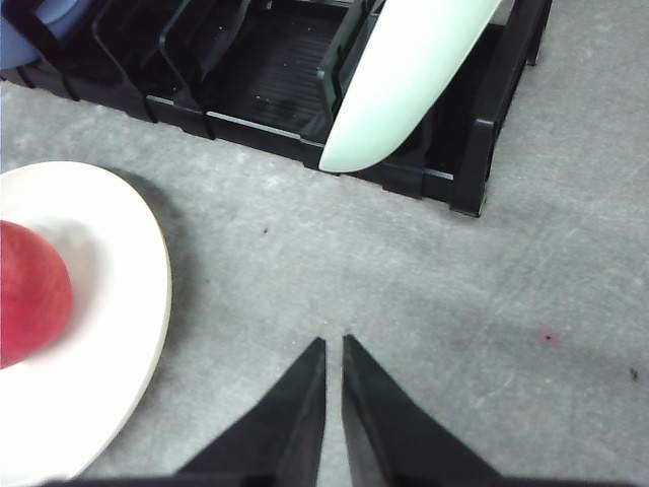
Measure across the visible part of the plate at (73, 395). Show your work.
Actual size ≈ 17.4 cm
Edge pixels: (85, 164), (85, 467)
Apparent size = 467 - 164 = 303 px
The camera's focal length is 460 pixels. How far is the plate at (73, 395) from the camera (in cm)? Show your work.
Distance from the camera = focal length × actual size / apparent size = 460 × 17.4 / 303 = 26.4 cm
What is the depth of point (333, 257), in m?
0.255
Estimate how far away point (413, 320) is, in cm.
23.2
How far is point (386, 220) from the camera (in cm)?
25.7
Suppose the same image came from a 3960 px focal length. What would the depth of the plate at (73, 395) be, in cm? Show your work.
Distance from the camera = focal length × actual size / apparent size = 3960 × 17.4 / 303 = 227.4 cm
